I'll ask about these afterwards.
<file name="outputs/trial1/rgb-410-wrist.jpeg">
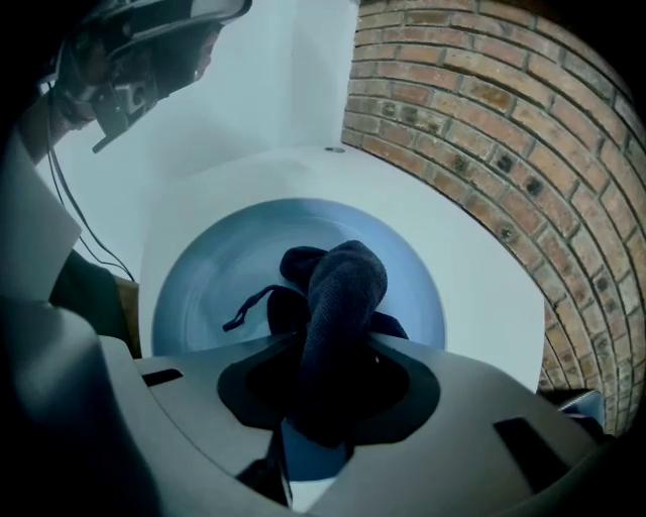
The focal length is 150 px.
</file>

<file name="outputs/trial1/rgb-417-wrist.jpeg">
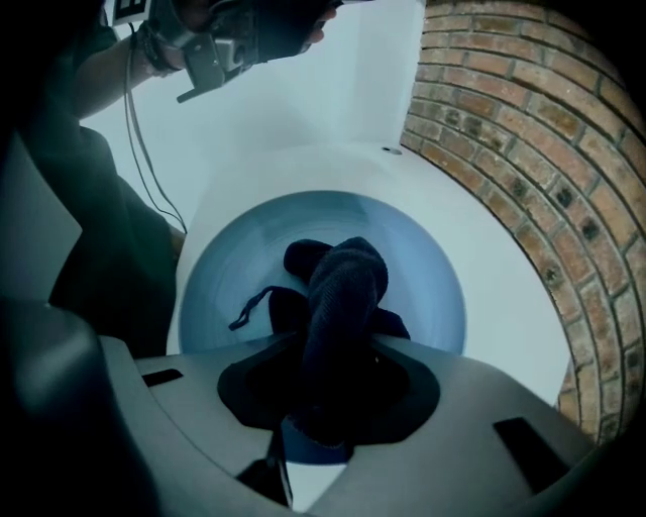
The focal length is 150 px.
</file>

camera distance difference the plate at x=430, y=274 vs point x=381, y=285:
5 cm
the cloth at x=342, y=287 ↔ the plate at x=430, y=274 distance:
12 cm
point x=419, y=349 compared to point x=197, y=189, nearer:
point x=419, y=349
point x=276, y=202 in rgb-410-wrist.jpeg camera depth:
19 cm
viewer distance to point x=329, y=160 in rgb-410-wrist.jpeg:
38 cm
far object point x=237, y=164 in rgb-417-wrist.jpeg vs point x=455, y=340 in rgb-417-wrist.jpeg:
point x=237, y=164 in rgb-417-wrist.jpeg
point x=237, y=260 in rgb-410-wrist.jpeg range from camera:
16 cm
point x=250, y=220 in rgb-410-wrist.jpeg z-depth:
18 cm
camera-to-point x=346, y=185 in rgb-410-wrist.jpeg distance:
30 cm
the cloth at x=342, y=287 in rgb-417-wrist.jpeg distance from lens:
9 cm
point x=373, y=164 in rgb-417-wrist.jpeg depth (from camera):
34 cm
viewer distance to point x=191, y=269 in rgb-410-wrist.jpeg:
14 cm
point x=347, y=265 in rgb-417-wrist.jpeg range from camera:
10 cm
